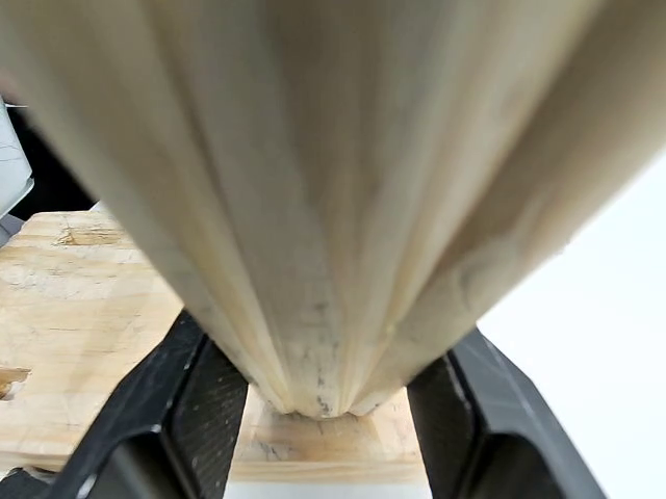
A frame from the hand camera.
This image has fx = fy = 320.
Tell me the distance between the camera and the point at (35,392). Answer in a sentence.

The picture puts the point at (35,392) at a depth of 0.113m.

Order the point at (82,393) and the point at (28,312) by distance to the camera: which is closest? Answer in a sentence.

From the camera's viewpoint, the closer of the point at (82,393) and the point at (28,312) is the point at (82,393).

How far from the point at (35,392) is the point at (432,360)? Answer in a sentence.

The distance of the point at (432,360) from the point at (35,392) is about 0.138m.

Estimate how far from the lens the point at (231,390) is. Answer in a sentence.

From the viewpoint of this photo, the point at (231,390) is 0.071m away.

depth of the point at (143,327)
Answer in a sentence.

The camera sees the point at (143,327) at a depth of 0.122m.

